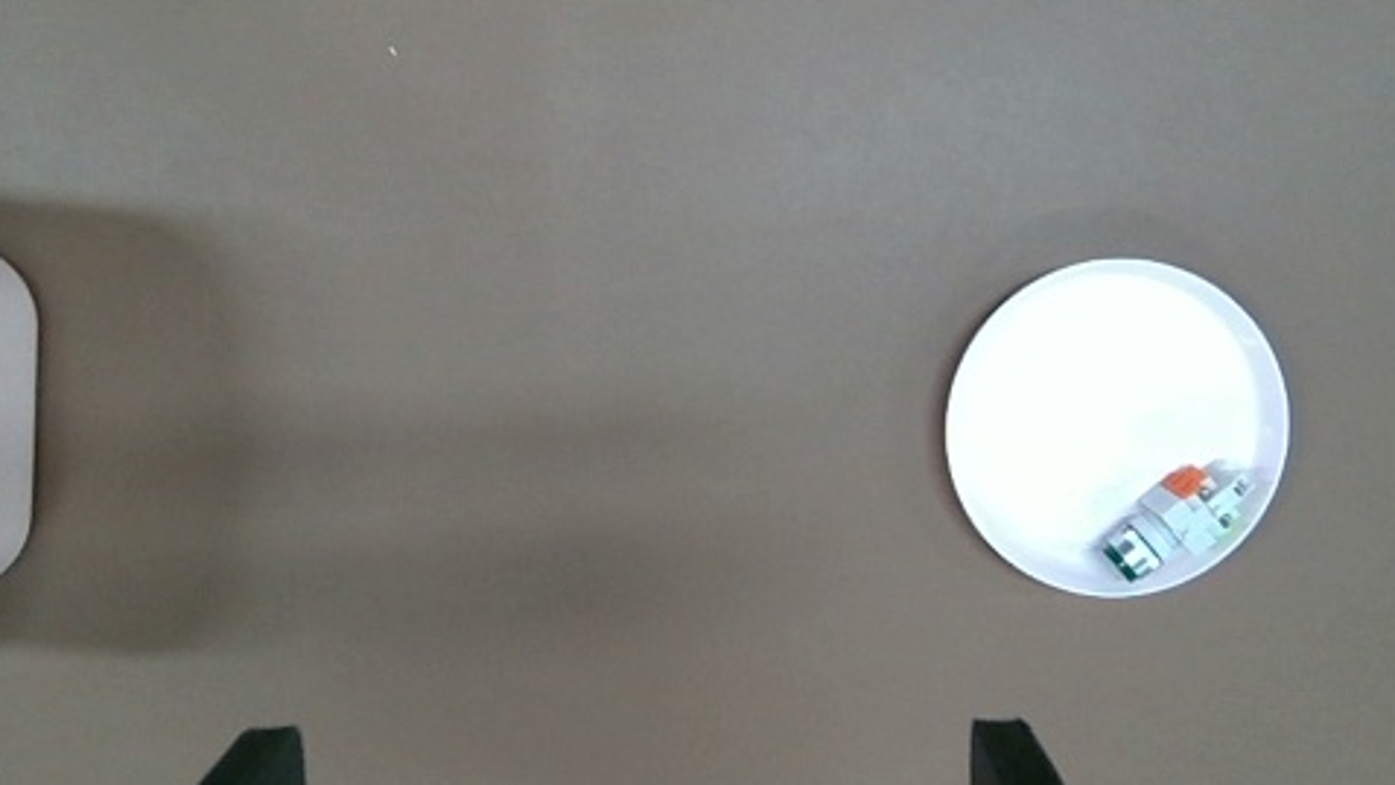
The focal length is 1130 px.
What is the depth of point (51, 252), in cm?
63.5
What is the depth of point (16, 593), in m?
0.650
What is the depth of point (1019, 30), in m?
0.611
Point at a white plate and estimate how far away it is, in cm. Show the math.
Location: (1119, 372)
Endpoints: (947, 428), (1288, 428)
Size in the image = 1288 − 947 = 341 px
Real size ≈ 18.5 cm
Distance = focal length × real size ÷ size in the image = 1130 × 18.5 ÷ 341 = 61.3 cm
